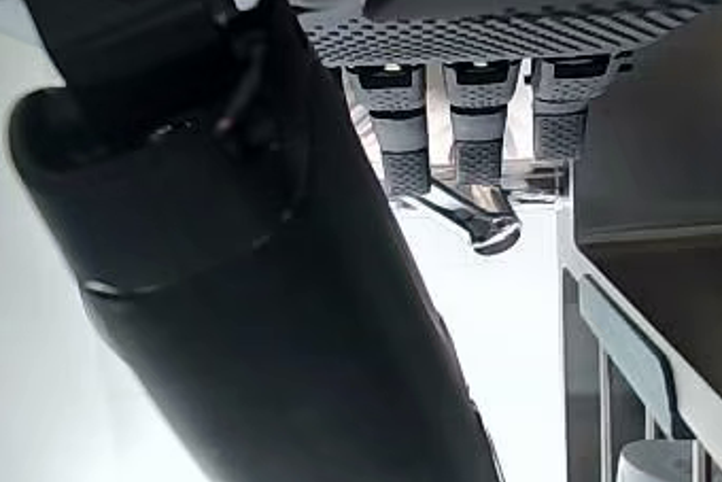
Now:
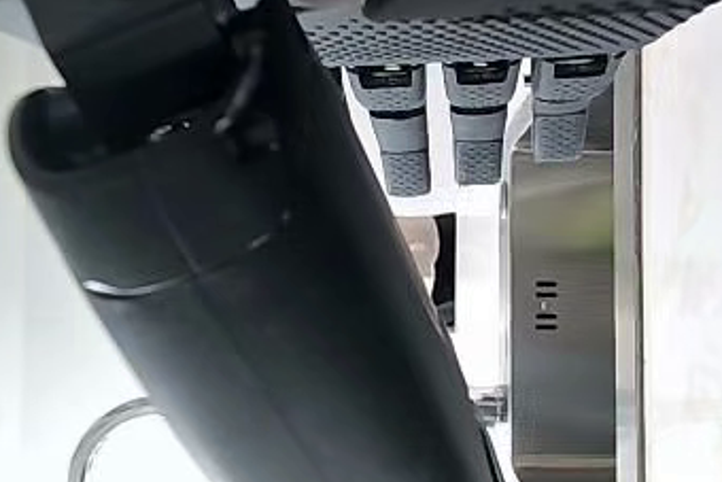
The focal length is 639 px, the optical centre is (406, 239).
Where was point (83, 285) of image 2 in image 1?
on the gripper
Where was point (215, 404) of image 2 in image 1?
on the gripper
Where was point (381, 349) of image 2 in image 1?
on the gripper
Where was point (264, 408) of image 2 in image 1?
on the gripper
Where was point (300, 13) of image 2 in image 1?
on the gripper
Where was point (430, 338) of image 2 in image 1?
on the gripper
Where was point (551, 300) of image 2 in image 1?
hidden
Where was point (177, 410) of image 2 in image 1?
on the gripper
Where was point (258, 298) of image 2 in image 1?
on the gripper
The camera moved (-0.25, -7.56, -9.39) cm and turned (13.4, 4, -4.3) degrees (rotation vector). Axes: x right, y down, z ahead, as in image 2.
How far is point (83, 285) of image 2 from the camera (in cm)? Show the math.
Same point in image 1: it moves with the camera, so can't triangulate
Estimated depth ≈ 6.0 cm
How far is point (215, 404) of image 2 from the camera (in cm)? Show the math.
Same point in image 1: it moves with the camera, so can't triangulate
Estimated depth ≈ 6.4 cm
